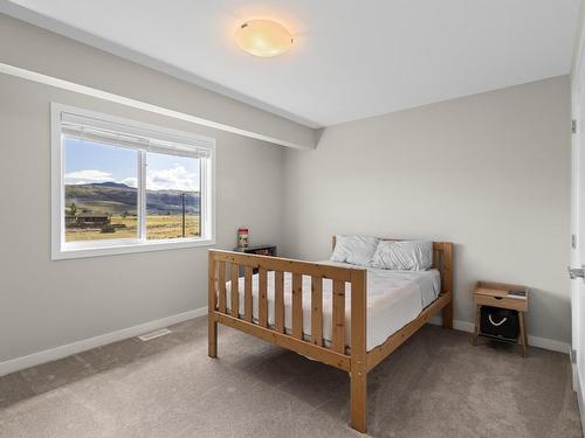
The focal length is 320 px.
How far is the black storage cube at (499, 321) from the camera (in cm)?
279.1
